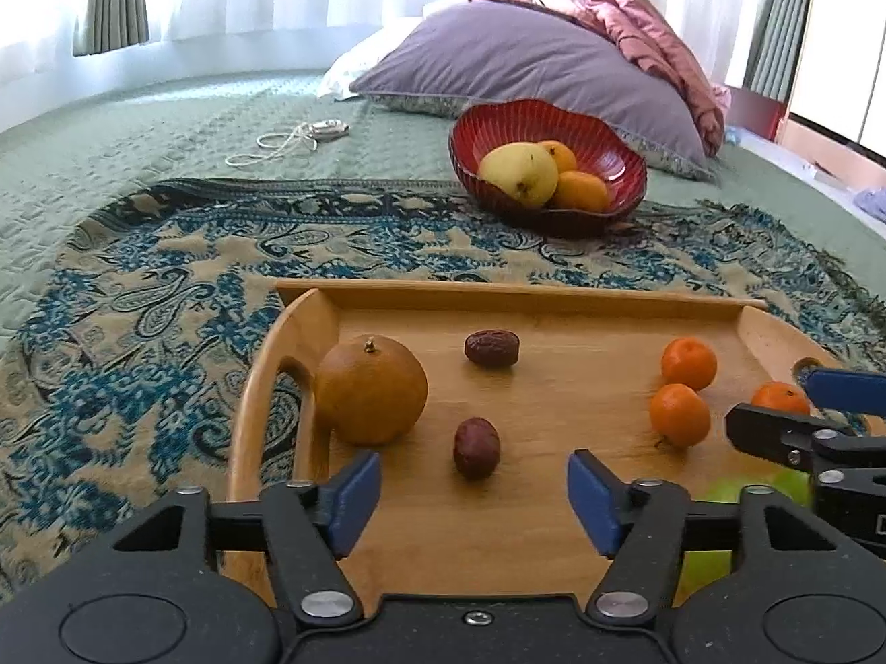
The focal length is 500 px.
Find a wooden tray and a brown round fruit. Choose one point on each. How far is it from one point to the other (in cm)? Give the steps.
Wooden tray: pixel (582, 382), depth ≈ 28.7 cm
Brown round fruit: pixel (369, 388), depth ≈ 20.8 cm
Gap in the image plane ≈ 10.6 cm
Depth gap = 28.7 − 20.8 = 7.9 cm
Straight-line distance = √(gap in the image plane² + depth gap²) = √(10.6² + 7.9²) = 13.2 cm
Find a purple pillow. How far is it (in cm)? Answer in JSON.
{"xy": [478, 51], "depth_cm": 81.5}
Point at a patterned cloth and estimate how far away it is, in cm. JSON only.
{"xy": [111, 400], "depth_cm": 22.4}
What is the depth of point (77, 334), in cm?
26.0
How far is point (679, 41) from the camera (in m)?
0.908
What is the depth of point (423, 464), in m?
0.225
